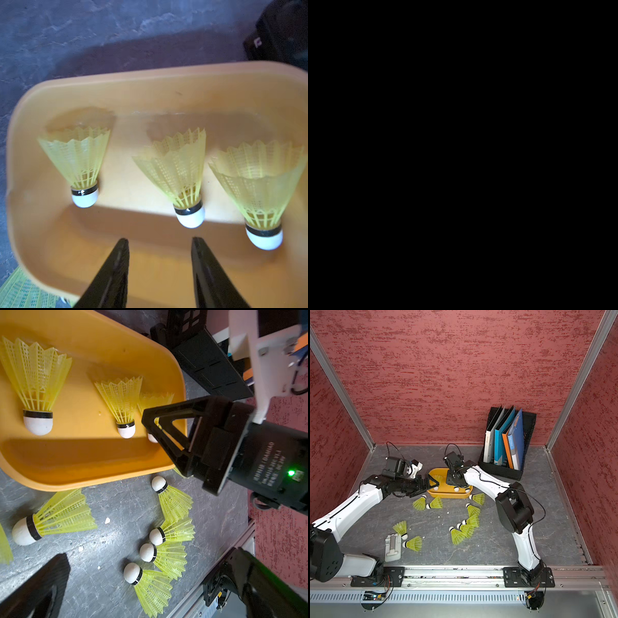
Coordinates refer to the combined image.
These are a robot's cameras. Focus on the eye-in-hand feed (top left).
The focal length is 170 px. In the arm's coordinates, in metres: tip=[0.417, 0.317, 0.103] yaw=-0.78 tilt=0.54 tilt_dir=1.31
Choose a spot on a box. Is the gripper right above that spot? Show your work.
Box: pixel (156, 80)
Spot straight below the gripper: (179, 213)
Offset right in the image ≈ -0.010 m
Offset up in the image ≈ 0.096 m
Image right, in the arm's axes = (cos(yaw), sin(yaw)) = (cos(-0.78), sin(-0.78)) = (0.711, -0.703)
Image up, in the arm's axes = (-sin(yaw), cos(yaw)) = (0.703, 0.711)
Move = offset right × image right + offset up × image up = -0.010 × (0.711, -0.703) + 0.096 × (0.703, 0.711) = (0.060, 0.075) m
Target = tip + move = (0.417, 0.317) + (0.060, 0.075) = (0.477, 0.392) m
Distance to move = √(0.060² + 0.075²) = 0.096 m
Lined up (within 0.02 m)? 0.096 ≥ 0.02, so no
